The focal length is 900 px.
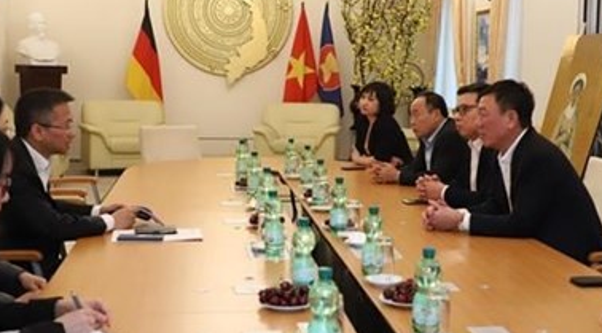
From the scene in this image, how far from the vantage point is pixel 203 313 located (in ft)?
8.03

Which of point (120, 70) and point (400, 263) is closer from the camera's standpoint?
point (400, 263)

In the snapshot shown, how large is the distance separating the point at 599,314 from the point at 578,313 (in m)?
0.06

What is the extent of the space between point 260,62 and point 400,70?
1892mm

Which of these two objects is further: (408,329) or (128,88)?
(128,88)

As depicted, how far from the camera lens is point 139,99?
34.6ft

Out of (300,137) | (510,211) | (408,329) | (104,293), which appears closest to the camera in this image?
(408,329)

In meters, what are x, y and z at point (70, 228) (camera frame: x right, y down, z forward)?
(-0.89, 0.24, 3.54)

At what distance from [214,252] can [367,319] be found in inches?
26.2

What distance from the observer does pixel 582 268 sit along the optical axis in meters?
3.00

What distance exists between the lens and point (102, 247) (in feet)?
11.0

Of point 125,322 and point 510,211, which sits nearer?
point 125,322

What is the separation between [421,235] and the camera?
358 centimetres

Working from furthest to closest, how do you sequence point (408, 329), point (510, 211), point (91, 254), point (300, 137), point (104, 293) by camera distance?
point (300, 137)
point (510, 211)
point (91, 254)
point (104, 293)
point (408, 329)

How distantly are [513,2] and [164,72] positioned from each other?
458cm

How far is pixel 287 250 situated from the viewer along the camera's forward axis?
320 cm

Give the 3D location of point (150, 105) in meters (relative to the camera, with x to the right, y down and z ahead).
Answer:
(-1.73, -0.70, 10.43)

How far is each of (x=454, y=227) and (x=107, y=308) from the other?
63.4 inches

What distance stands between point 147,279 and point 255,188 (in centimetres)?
182

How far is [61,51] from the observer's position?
1064cm

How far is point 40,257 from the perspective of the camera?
3633 mm

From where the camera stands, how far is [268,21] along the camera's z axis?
1095 cm

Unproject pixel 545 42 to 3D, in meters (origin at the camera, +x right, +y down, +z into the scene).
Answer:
(2.00, -1.02, 7.21)
